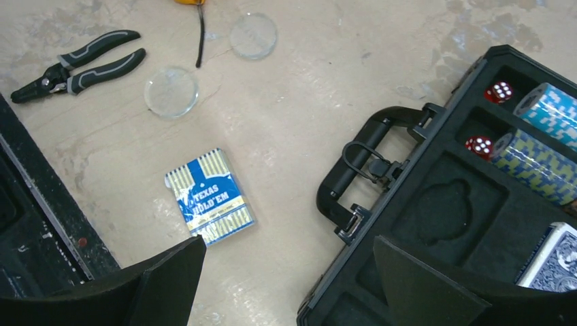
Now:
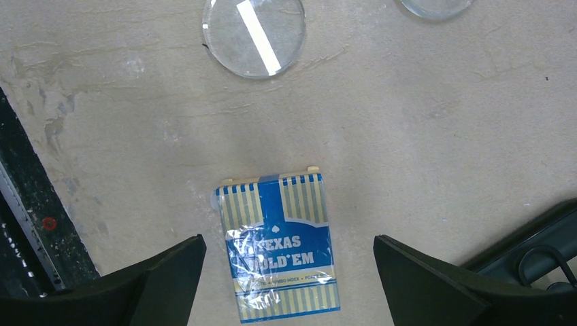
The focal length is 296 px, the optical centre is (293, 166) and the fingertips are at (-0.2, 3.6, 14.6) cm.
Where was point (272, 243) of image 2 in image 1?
[202, 194]
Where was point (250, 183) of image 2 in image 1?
[183, 165]
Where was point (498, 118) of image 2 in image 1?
[313, 90]
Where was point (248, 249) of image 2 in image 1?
[190, 202]
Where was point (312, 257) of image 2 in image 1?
[227, 194]
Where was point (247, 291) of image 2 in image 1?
[196, 228]
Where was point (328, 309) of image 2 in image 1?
[246, 224]
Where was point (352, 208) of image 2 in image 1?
[250, 166]
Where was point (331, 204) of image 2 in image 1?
[237, 168]
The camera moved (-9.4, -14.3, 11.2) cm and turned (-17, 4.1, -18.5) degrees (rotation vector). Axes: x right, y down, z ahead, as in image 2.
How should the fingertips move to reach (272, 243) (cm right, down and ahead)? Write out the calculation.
Same point in image 1: (202, 194)
Lens distortion: small
With the camera's turn undone = (202, 194) rotated by (17, -4.1, 18.5) degrees = (185, 70)
Disparity in y = 70 − 243 = -173 px
Pixels from centre = 70 − 166 = -96 px
Depth = (focal length × move down − pixels from centre × move ahead) ÷ disparity = (296 × (-14.3) − (-96) × 11.2) ÷ (-173) = (-4232.8 − (-1075.2)) ÷ (-173) = -3157.6 ÷ (-173) = 18.3 cm
Right of the camera = (x − centre x) × depth ÷ focal length = (272 − 293) × 18.3 ÷ 296 = -1.3 cm
Down from the camera = (y − centre y) × depth ÷ focal length = (243 − 166) × 18.3 ÷ 296 = 4.8 cm
Offset = (right, down, depth) − fingertips = (-1.3, 4.8, 18.3) − (-0.2, 3.6, 14.6) = (-1.1, 1.2, 3.7) cm
Is that point where the fingertips would close? no
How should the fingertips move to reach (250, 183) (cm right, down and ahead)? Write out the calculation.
Same point in image 1: (183, 165)
Lens distortion: small
With the camera's turn undone = (183, 165) rotated by (17, -4.1, 18.5) degrees = (172, 31)
Disparity in y = 31 − 183 = -152 px
Pixels from centre = 31 − 166 = -135 px
Depth = (focal length × move down − pixels from centre × move ahead) ÷ disparity = (296 × (-14.3) − (-135) × 11.2) ÷ (-152) = (-4232.8 − (-1512)) ÷ (-152) = -2720.8 ÷ (-152) = 17.9 cm
Right of the camera = (x − centre x) × depth ÷ focal length = (250 − 293) × 17.9 ÷ 296 = -2.6 cm
Down from the camera = (y − centre y) × depth ÷ focal length = (183 − 166) × 17.9 ÷ 296 = 1.0 cm
Offset = (right, down, depth) − fingertips = (-2.6, 1.0, 17.9) − (-0.2, 3.6, 14.6) = (-2.4, -2.6, 3.3) cm
Is that point where the fingertips would close? no
